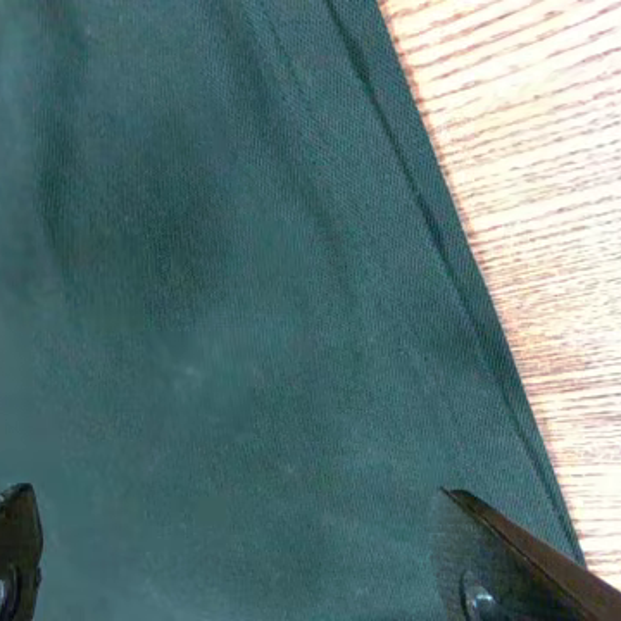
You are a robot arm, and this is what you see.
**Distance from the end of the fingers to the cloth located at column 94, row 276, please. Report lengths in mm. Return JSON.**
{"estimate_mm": 112}

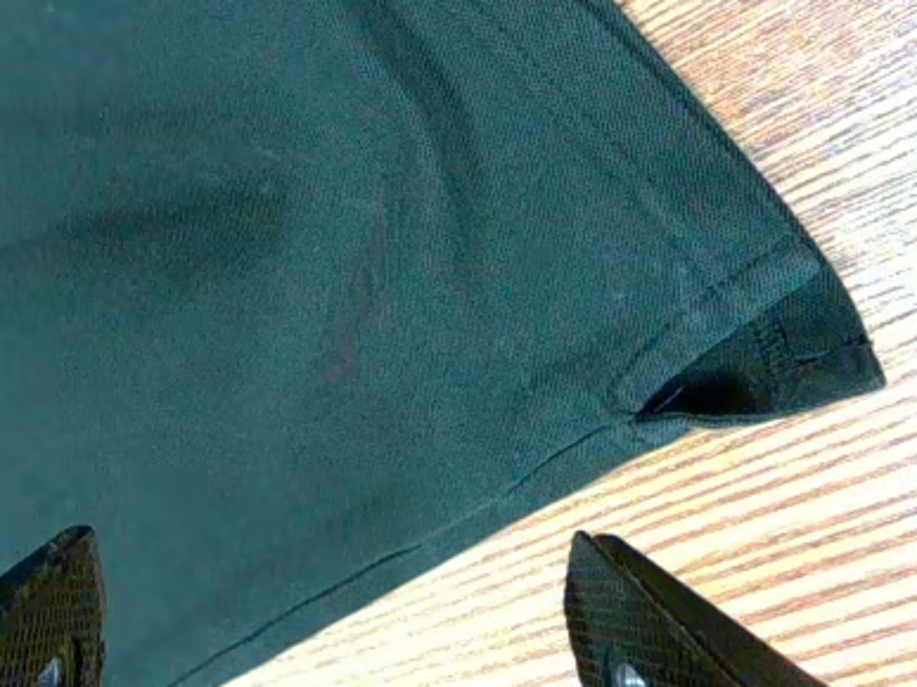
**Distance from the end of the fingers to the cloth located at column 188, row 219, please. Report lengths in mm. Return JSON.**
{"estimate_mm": 118}

